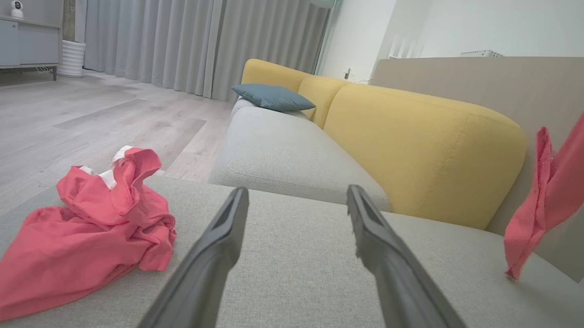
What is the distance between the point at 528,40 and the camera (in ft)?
3.51

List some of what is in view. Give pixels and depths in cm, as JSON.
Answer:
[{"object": "yellow backrest", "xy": [424, 150], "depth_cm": 75.3}]

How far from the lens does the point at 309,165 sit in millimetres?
785

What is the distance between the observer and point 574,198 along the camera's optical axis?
0.34 meters

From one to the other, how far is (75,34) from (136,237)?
3.69 m

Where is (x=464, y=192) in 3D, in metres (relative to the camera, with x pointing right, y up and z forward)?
(0.508, -0.083, 0.719)

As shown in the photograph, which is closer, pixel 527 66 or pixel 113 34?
pixel 527 66

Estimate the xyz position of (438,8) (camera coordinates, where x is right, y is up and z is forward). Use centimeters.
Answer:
(101.5, 108.2, 171.4)

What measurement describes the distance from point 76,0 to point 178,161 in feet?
9.80

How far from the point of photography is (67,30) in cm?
254.6

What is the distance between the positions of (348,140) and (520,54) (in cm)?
86.3

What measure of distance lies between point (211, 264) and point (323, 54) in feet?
12.09

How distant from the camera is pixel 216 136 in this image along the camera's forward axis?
203.4 centimetres

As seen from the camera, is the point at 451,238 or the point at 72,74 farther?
the point at 72,74

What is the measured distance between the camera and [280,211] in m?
0.45

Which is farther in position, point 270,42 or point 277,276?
point 270,42

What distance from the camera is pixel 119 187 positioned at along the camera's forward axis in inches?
9.74

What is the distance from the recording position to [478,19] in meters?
1.36
